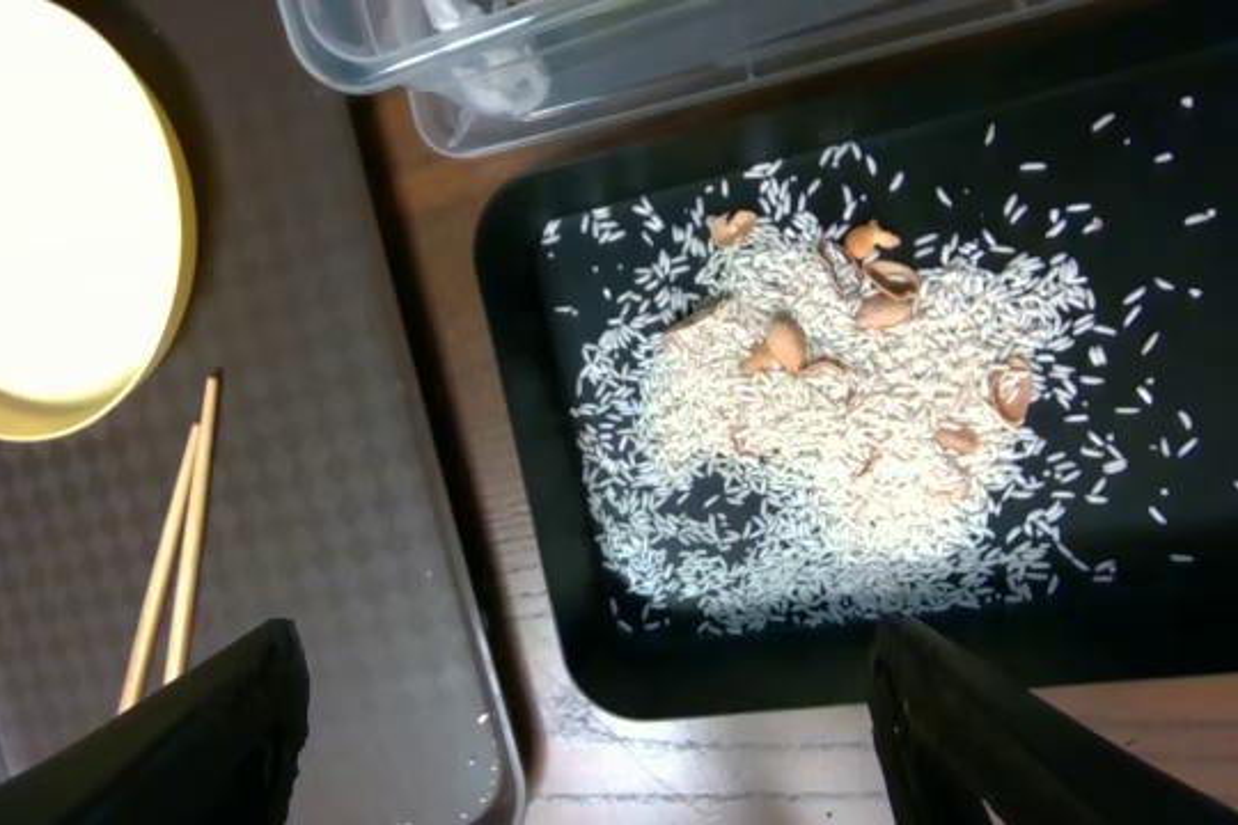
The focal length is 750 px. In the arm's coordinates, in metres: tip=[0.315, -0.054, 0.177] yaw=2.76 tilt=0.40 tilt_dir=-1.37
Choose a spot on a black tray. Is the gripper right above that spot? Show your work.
Black tray: pixel (1200, 617)
Going straight down, the gripper lands at: (687, 455)
Error right in the image: about 0.163 m
Error up in the image: about -0.043 m
Image right, in the arm's axes = (cos(yaw), sin(yaw)) = (cos(2.76), sin(2.76)) = (-0.928, 0.372)
Image up, in the arm's axes = (-sin(yaw), cos(yaw)) = (-0.372, -0.928)
Move = error right * image right + error up * image up = 0.163 * (-0.928, 0.372) + (-0.043) * (-0.372, -0.928) = (-0.135, 0.101) m
Goal = tip + move = (0.315, -0.054) + (-0.135, 0.101) = (0.180, 0.047) m
Length of the move = sqrt((-0.135)^2 + 0.101^2) = 0.169 m
Lined up (within 0.02 m)? 0.169 >= 0.02, so no
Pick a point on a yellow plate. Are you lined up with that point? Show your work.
Yellow plate: pixel (21, 221)
Going straight down, the gripper lands at: (687, 455)
Error right in the image: about -0.297 m
Error up in the image: about 0.093 m
Image right, in the arm's axes = (cos(yaw), sin(yaw)) = (cos(2.76), sin(2.76)) = (-0.928, 0.372)
Image up, in the arm's axes = (-sin(yaw), cos(yaw)) = (-0.372, -0.928)
Move = error right * image right + error up * image up = -0.297 * (-0.928, 0.372) + 0.093 * (-0.372, -0.928) = (0.241, -0.197) m
Goal = tip + move = (0.315, -0.054) + (0.241, -0.197) = (0.556, -0.251) m
Length of the move = sqrt(0.241^2 + (-0.197)^2) = 0.311 m
Lined up (within 0.02 m)? 0.311 >= 0.02, so no
